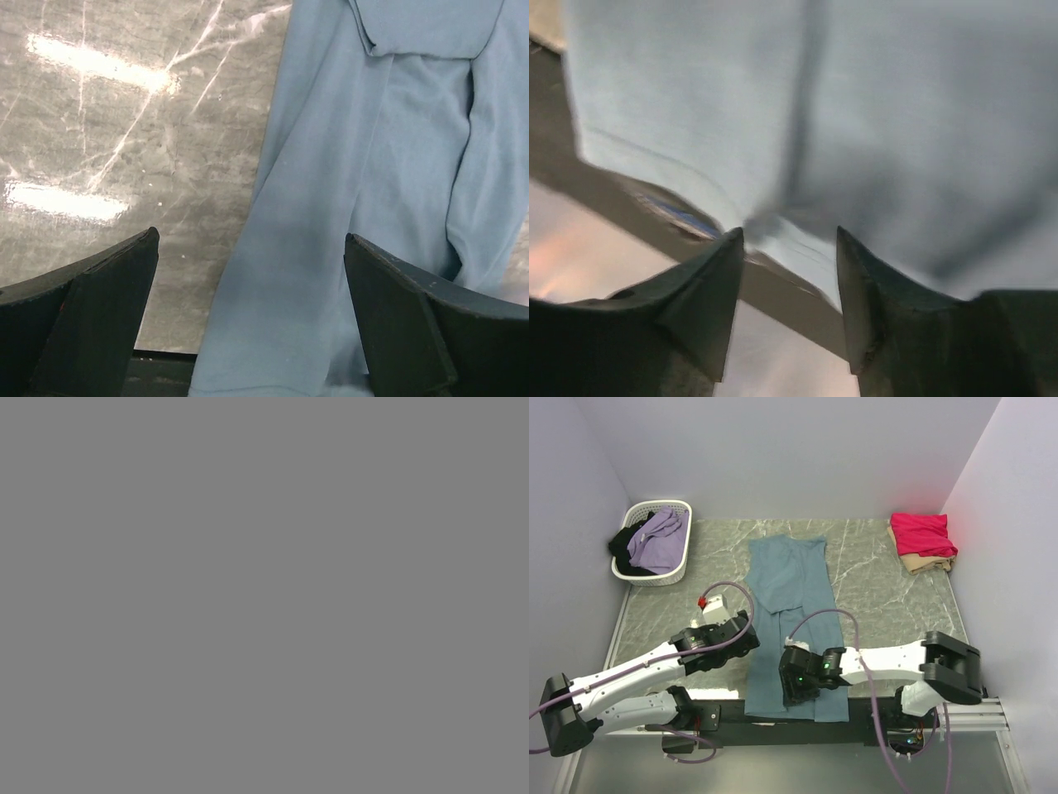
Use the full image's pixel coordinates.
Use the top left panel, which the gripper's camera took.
[request] Does the shirt at 397,149 lie left or right of the jaws?
[reply] Right
